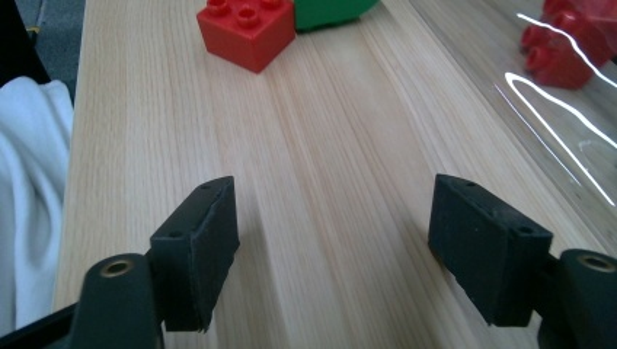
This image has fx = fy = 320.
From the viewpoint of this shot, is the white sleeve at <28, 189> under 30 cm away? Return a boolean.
true
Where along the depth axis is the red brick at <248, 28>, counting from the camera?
Approximately 13.2 cm.
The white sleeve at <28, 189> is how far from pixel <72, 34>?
approx 138.0 cm
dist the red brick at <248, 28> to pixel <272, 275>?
9.9 cm
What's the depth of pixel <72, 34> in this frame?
Roughly 117.7 cm from the viewpoint.
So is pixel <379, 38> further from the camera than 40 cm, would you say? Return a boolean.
false
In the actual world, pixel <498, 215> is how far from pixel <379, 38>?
Straight line: 11.9 cm.
